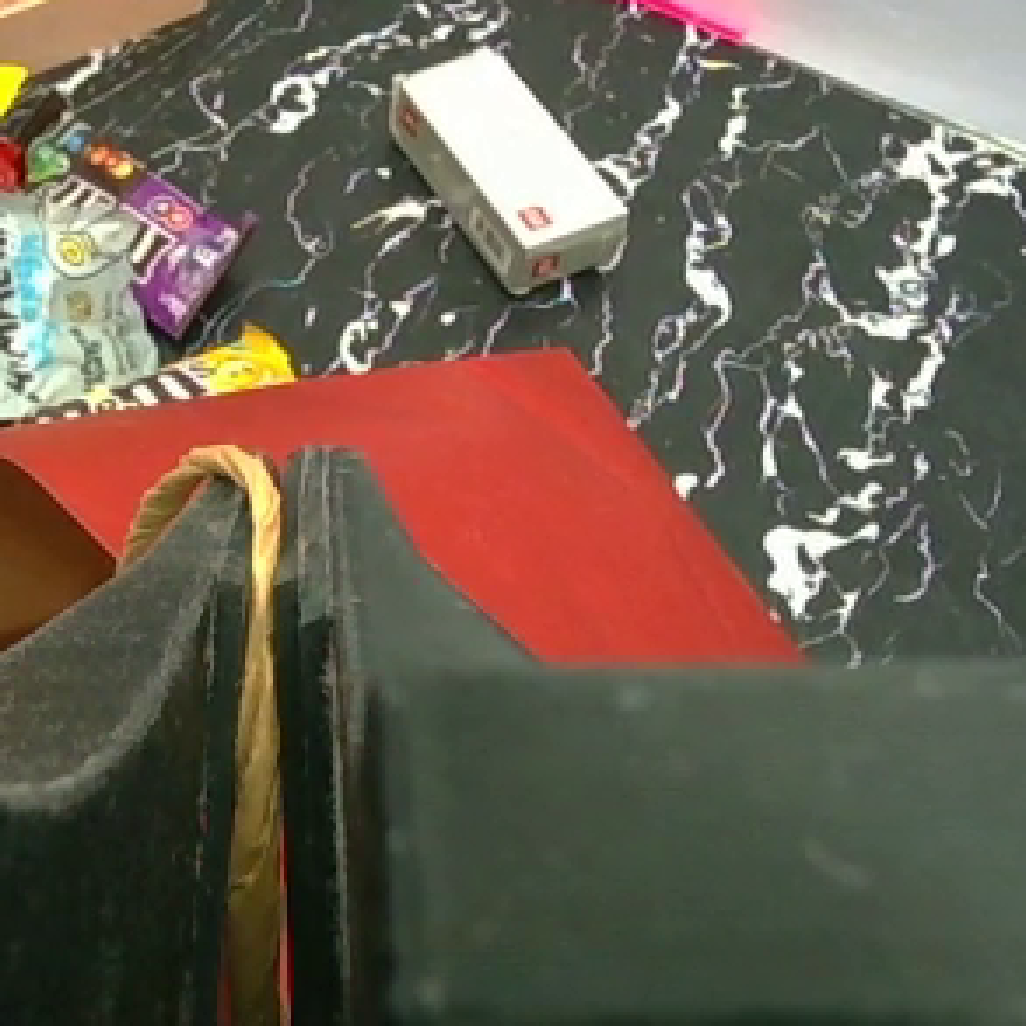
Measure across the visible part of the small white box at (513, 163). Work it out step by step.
Physical size ≈ 6.0 cm
Opposite edges: (451, 210), (558, 131)
Apparent size = √((558 − 451)² + (210 − 131)²) = 133 px
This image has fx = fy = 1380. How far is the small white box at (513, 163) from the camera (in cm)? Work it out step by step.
Distance = focal length × physical size ÷ apparent size = 1380 × 6.0 ÷ 133 = 62.3 cm
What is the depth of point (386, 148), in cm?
65.5
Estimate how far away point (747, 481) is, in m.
0.552
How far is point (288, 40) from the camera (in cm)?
70.0
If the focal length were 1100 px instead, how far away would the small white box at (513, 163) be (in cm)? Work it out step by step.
Distance = focal length × physical size ÷ apparent size = 1100 × 6.0 ÷ 133 = 49.6 cm
